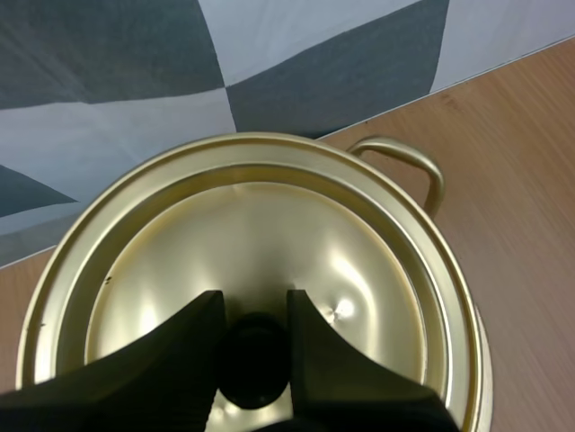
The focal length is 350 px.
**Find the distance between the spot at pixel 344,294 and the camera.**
14.4 cm

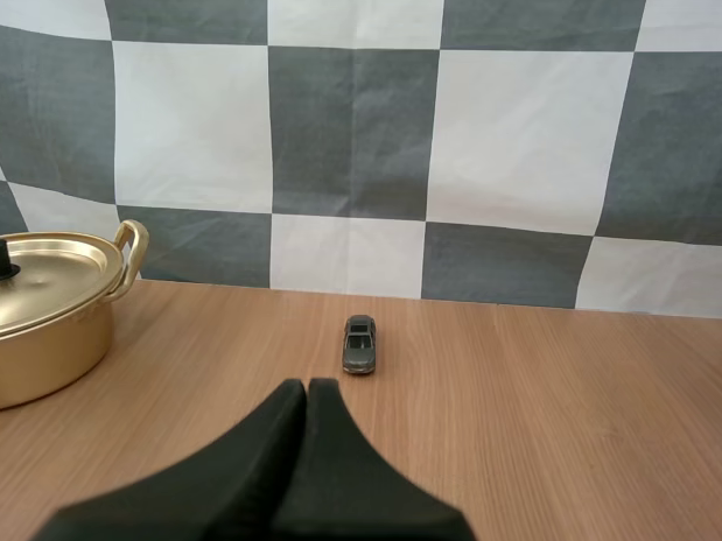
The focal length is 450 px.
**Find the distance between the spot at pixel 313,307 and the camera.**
44.5 cm

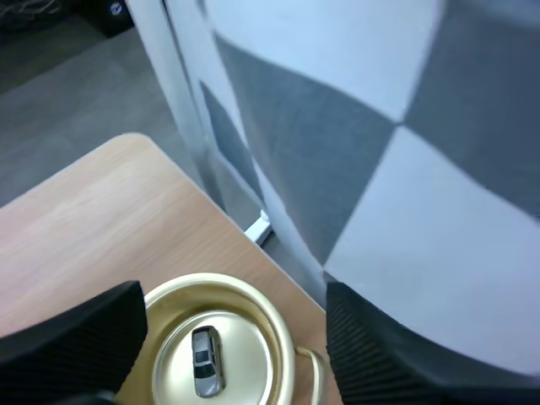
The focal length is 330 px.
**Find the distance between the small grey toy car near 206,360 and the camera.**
27.2 cm

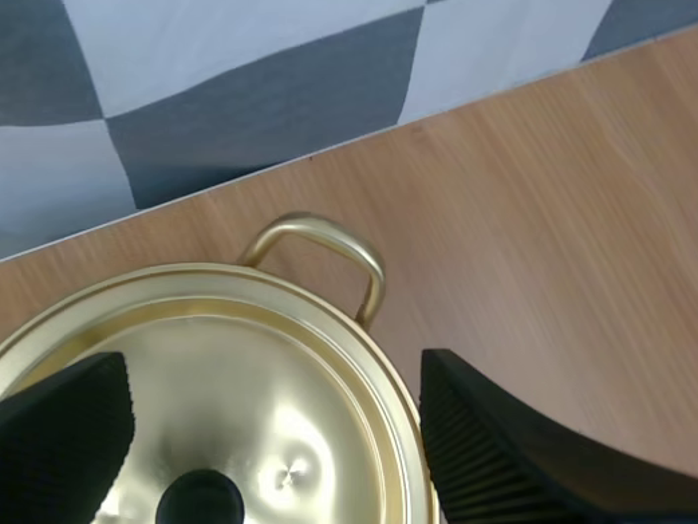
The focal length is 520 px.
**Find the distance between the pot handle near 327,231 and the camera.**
18.7 cm

